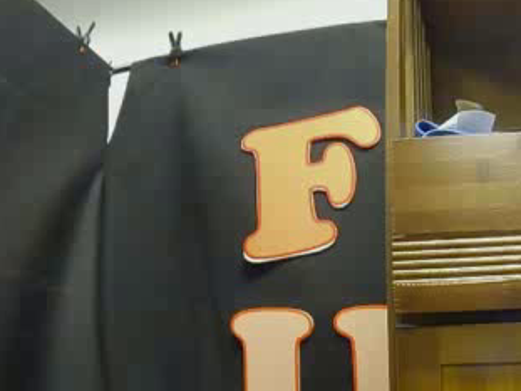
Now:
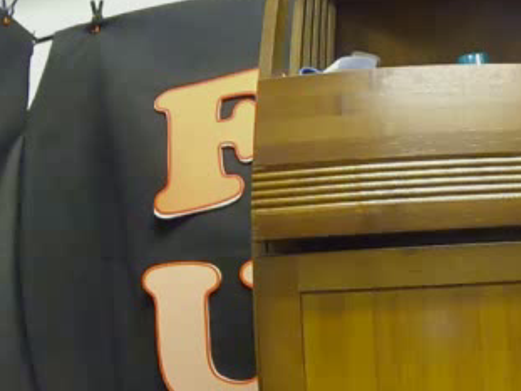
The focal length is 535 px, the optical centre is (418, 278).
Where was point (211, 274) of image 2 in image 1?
[303, 321]
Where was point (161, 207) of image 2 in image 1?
[251, 251]
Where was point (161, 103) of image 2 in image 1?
[248, 142]
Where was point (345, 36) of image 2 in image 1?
[442, 81]
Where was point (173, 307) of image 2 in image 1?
[262, 352]
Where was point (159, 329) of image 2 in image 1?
[247, 374]
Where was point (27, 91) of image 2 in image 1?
[106, 124]
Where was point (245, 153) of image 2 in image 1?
[338, 200]
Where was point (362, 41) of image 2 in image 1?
[460, 87]
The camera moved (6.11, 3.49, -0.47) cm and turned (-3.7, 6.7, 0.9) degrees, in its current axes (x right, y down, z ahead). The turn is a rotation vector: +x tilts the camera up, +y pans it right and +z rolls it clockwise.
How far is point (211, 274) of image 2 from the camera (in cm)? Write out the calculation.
In image 1: (303, 321)
Lens distortion: too large to triangulate
Estimated depth ~ 90.6 cm
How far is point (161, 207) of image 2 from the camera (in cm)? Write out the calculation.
In image 1: (251, 251)
Lens distortion: too large to triangulate
Estimated depth ~ 92.4 cm
